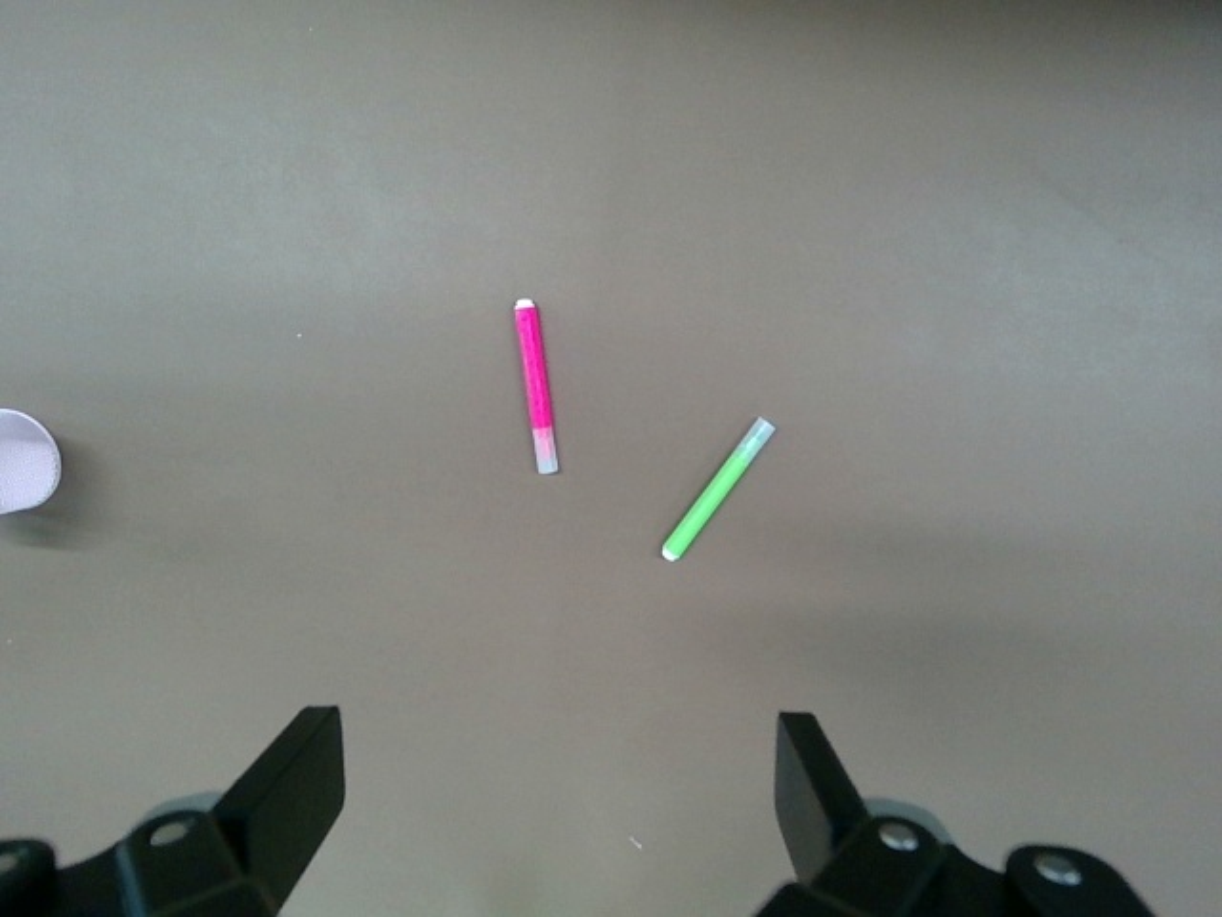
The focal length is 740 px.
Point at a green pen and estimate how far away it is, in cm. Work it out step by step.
Position in the image: (745, 453)
Edge pixels: (665, 559), (767, 422)
Size in pixels = √((767 - 665)² + (559 - 422)²) = 171 px
True size ≈ 13.2 cm
Depth = focal length · true size / size in pixels = 740 · 13.2 / 171 = 57.1 cm
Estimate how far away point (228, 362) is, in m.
0.573
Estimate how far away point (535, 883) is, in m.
0.642
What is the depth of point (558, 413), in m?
0.573
